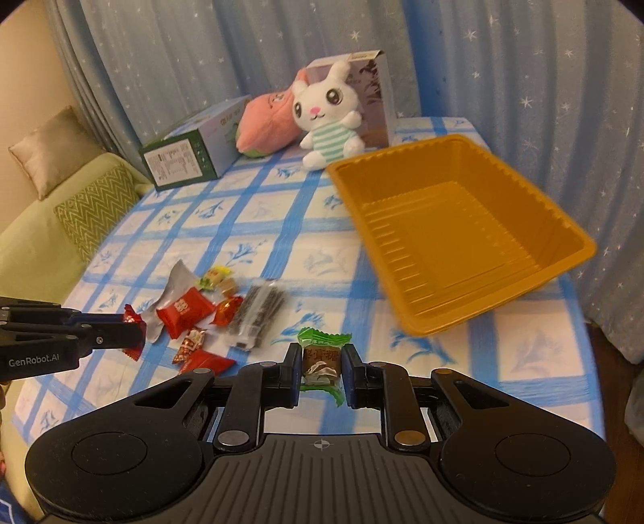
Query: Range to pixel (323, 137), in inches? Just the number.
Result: 18.6
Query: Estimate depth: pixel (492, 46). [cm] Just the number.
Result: 41.5
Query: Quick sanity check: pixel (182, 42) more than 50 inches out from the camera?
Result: no
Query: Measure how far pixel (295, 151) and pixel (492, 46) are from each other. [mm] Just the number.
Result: 511
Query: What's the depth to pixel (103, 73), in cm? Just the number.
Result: 89.1
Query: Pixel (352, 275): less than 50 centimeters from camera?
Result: yes
